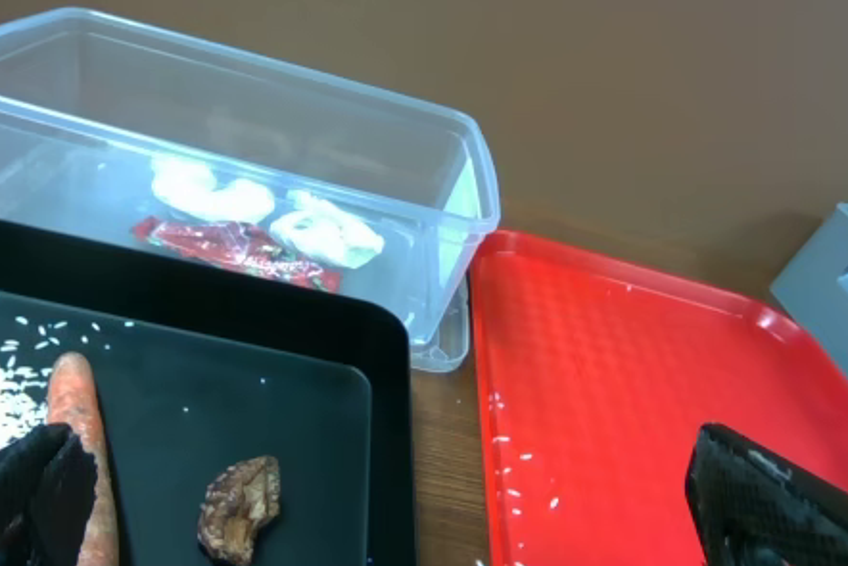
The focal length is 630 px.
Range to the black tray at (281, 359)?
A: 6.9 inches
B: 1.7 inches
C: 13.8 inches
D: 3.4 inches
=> C
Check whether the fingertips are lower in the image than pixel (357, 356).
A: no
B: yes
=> B
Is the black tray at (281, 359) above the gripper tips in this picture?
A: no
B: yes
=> B
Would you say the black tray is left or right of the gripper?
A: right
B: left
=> B
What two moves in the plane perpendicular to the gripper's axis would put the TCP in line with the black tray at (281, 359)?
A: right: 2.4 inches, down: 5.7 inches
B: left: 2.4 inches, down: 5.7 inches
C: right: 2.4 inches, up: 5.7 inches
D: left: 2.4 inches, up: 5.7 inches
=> B
